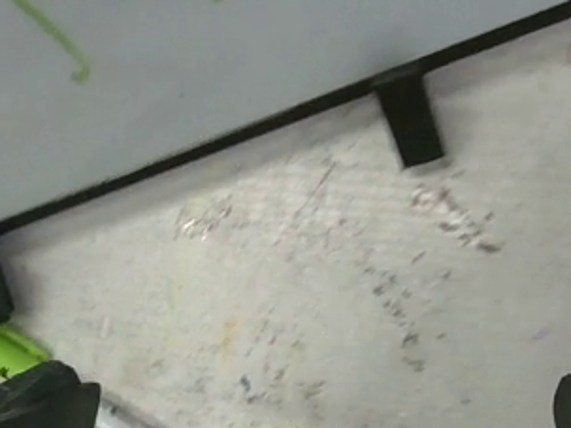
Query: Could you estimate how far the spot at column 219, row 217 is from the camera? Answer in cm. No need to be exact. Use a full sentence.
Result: The camera is separated from the spot at column 219, row 217 by 25 centimetres.
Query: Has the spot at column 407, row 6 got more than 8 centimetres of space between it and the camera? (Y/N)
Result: Y
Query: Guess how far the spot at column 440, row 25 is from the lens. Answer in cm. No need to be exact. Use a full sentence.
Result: The distance from the camera to the spot at column 440, row 25 is 20 centimetres.
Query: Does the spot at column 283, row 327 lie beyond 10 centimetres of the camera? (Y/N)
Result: Y
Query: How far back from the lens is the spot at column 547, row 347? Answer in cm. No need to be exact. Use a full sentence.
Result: The distance between the lens and the spot at column 547, row 347 is 22 centimetres.
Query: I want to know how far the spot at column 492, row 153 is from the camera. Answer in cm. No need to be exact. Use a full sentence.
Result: The camera is separated from the spot at column 492, row 153 by 23 centimetres.
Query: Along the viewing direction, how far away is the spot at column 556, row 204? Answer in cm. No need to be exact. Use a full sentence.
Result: Relative to the camera, the spot at column 556, row 204 sits at a depth of 22 centimetres.
